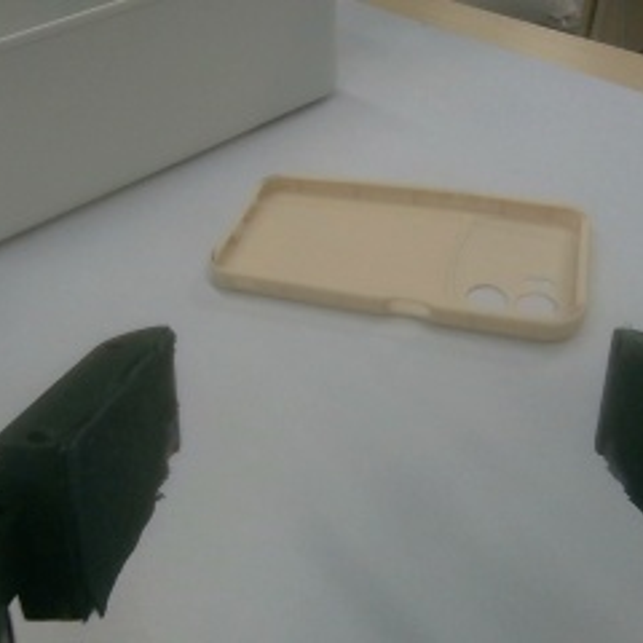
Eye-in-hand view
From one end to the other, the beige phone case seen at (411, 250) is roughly 17.1 centimetres.
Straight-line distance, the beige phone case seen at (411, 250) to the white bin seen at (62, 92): 18.6 centimetres.
